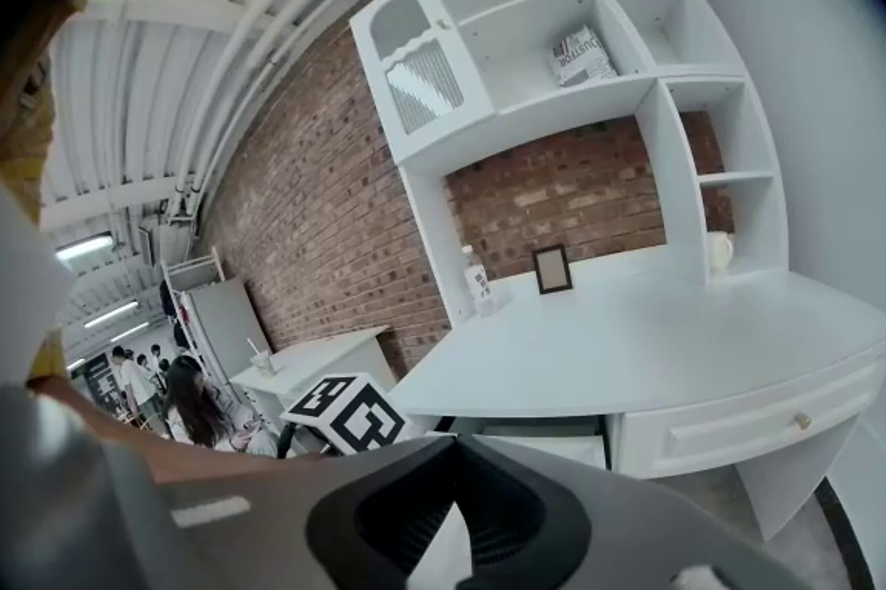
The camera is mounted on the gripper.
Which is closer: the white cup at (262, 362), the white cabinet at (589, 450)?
The white cabinet.
